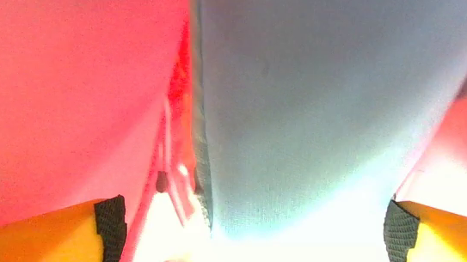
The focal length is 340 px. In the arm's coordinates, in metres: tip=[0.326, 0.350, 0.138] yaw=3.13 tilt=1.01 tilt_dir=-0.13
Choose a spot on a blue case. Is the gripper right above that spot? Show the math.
Blue case: at (321, 61)
Spot straight below the gripper: (322, 187)
Error right in the image ~ 0.000 m
Error up in the image ~ 0.042 m
Image right, in the arm's axes = (cos(yaw), sin(yaw)) = (cos(3.13), sin(3.13)) = (-1.000, 0.012)
Image up, in the arm's axes = (-sin(yaw), cos(yaw)) = (-0.012, -1.000)
Move = error right * image right + error up * image up = 0.000 * (-1.000, 0.012) + 0.042 * (-0.012, -1.000) = (-0.001, -0.042) m
Goal = tip + move = (0.326, 0.350) + (-0.001, -0.042) = (0.325, 0.308) m
Length of the move = sqrt((-0.001)**2 + (-0.042)**2) = 0.042 m
Lined up (within 0.02 m)? 0.042 >= 0.02, so no
